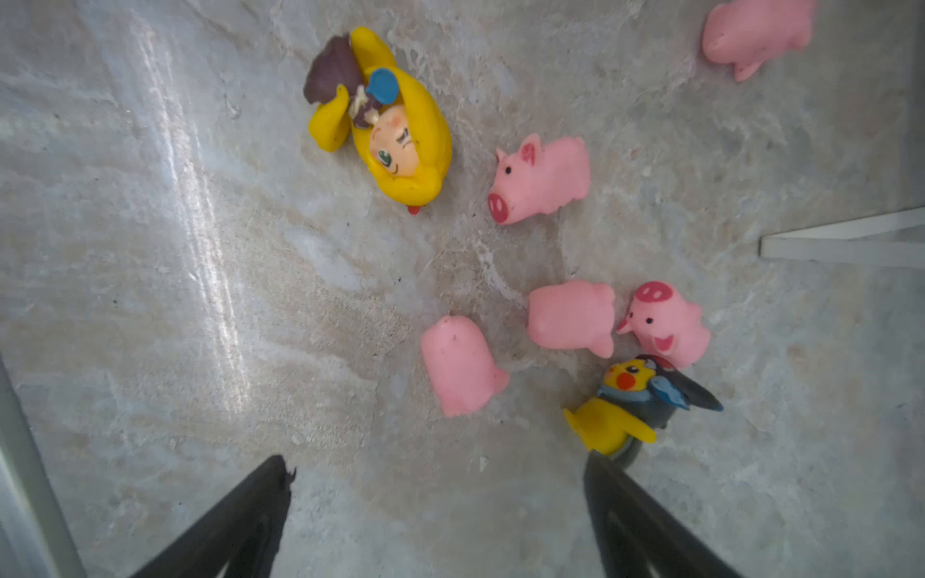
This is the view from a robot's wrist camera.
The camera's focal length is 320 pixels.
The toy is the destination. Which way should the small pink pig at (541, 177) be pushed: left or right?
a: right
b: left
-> a: right
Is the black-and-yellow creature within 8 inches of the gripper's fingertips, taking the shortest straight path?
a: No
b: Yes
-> b: Yes
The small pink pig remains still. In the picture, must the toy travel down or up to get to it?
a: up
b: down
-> b: down
